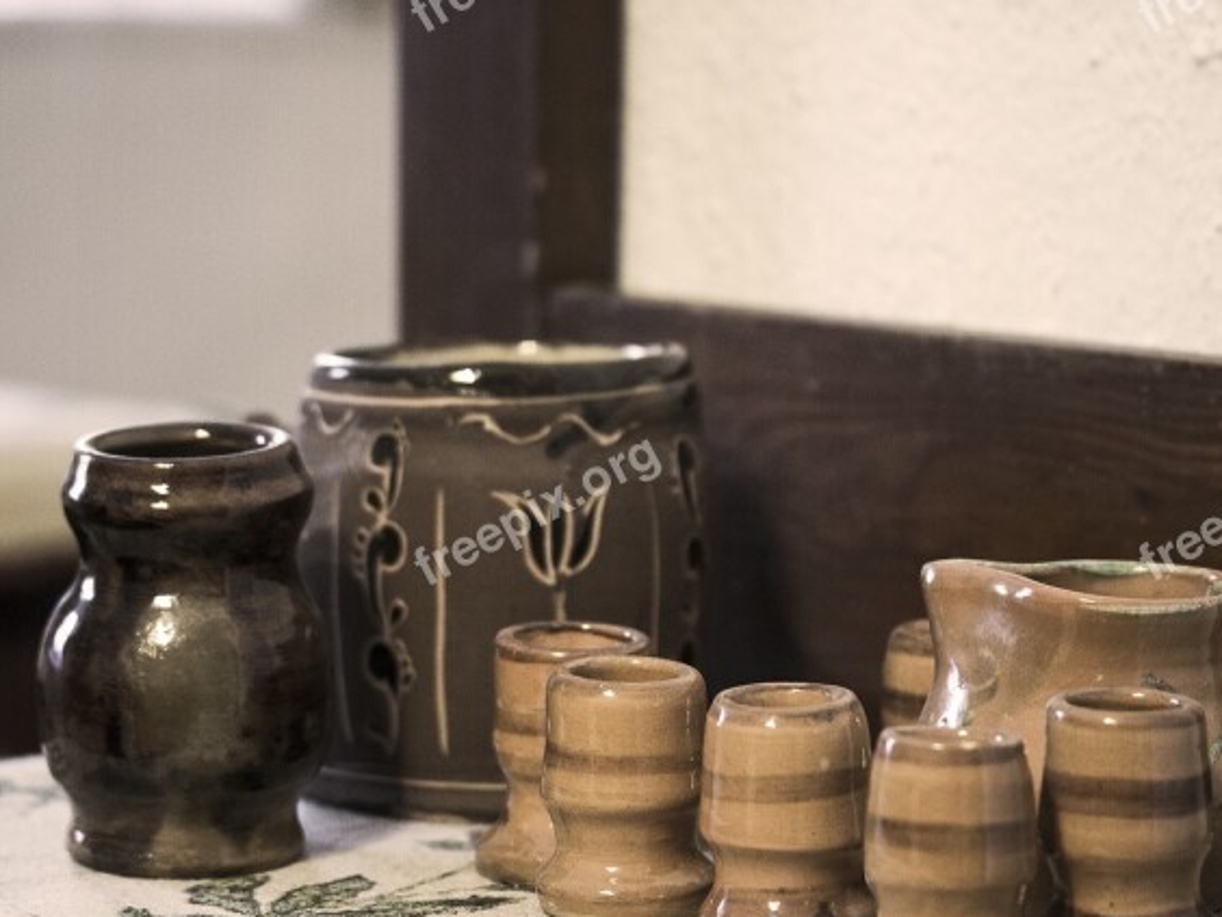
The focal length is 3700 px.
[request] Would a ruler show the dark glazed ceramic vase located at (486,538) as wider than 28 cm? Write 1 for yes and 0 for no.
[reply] 0
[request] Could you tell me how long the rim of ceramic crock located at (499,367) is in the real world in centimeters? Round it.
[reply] 11
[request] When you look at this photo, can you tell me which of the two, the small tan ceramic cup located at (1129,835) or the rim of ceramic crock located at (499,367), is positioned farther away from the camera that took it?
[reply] rim of ceramic crock
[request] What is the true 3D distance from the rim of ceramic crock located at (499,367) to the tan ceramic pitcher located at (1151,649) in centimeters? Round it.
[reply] 22
